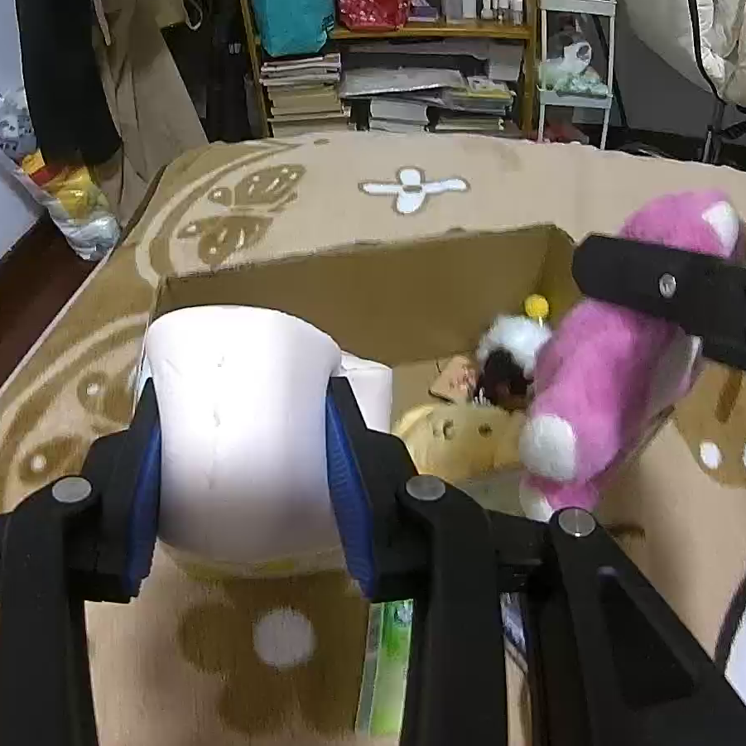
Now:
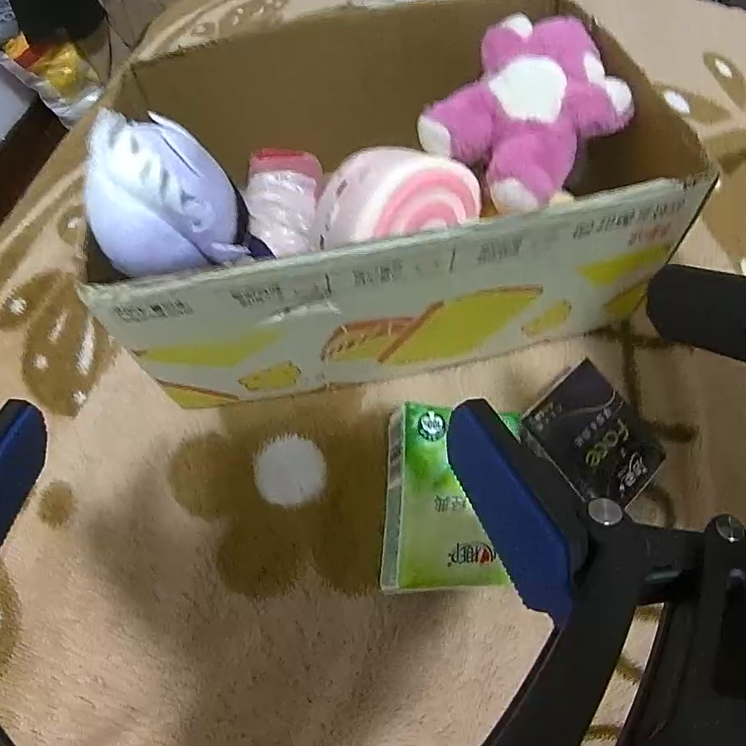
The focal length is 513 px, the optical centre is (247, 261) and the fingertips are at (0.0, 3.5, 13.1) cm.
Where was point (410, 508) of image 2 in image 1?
[382, 676]
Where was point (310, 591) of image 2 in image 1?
[296, 732]
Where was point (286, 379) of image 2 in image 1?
[286, 566]
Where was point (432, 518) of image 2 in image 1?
[399, 684]
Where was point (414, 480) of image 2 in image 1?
[388, 654]
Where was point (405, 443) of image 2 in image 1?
[382, 625]
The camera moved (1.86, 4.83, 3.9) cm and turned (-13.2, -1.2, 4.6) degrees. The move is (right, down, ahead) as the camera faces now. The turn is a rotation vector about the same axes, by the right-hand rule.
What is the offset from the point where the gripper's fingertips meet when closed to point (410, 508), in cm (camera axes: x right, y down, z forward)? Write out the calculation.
In image 1: (382, 676)
Lens distortion: too large to triangulate
Depth by eye ~ 16.5 cm
Right of the camera ~ 6.0 cm
Down from the camera ~ 9.1 cm
Offset = (right, down, depth) - fingertips = (6.0, 9.1, 16.5) - (0.0, 3.5, 13.1) = (6.0, 5.6, 3.4) cm
Between the fingers? no
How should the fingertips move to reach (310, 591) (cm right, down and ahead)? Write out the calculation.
In image 1: (296, 732)
Lens distortion: too large to triangulate
Depth by eye ~ 17.8 cm
Right of the camera ~ 2.6 cm
Down from the camera ~ 13.6 cm
Offset = (right, down, depth) - fingertips = (2.6, 13.6, 17.8) - (0.0, 3.5, 13.1) = (2.6, 10.1, 4.7) cm
Between the fingers? no
